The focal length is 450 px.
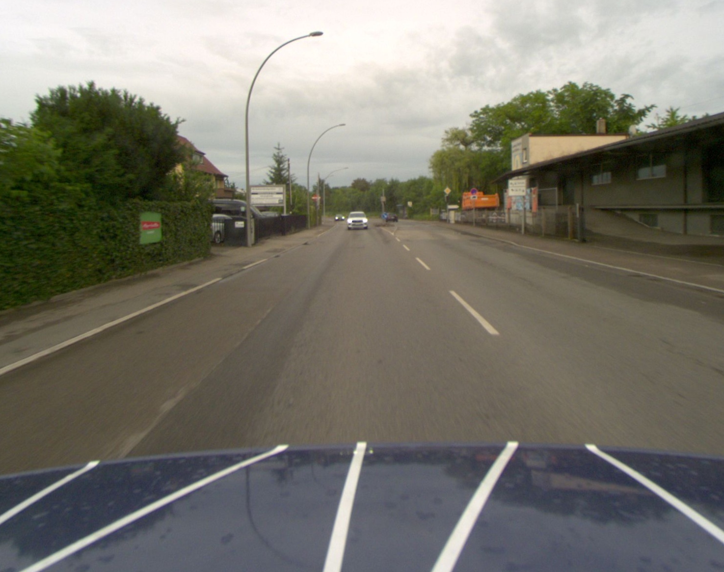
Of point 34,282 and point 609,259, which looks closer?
point 34,282

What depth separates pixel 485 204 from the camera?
43508 mm

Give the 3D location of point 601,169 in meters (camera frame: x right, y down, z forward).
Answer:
(15.02, -7.36, 27.30)

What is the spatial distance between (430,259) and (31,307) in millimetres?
11527

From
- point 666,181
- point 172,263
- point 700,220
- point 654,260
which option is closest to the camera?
point 172,263

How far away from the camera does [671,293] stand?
9.48 metres

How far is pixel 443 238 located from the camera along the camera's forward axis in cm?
2748

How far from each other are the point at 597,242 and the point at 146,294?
58.9 ft

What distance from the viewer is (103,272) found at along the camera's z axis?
979 cm

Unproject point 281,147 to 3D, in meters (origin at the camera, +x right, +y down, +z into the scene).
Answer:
(-9.20, -15.73, 48.67)

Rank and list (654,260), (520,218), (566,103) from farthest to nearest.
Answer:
(566,103)
(520,218)
(654,260)

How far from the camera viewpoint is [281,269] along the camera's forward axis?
45.5 ft

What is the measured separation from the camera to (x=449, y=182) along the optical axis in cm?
5394

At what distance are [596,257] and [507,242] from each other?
7.48 m

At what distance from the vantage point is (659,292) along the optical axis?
9.63m

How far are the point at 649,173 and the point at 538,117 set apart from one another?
81.7 ft

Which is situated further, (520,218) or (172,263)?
(520,218)

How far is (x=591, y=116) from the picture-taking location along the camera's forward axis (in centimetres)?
4129

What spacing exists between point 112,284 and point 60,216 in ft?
8.05

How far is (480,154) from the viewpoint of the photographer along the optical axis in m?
52.0

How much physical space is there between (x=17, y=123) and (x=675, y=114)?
143 feet

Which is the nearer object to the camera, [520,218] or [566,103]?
[520,218]

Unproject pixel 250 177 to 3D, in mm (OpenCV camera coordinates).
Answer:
(-5182, -5009, 20142)
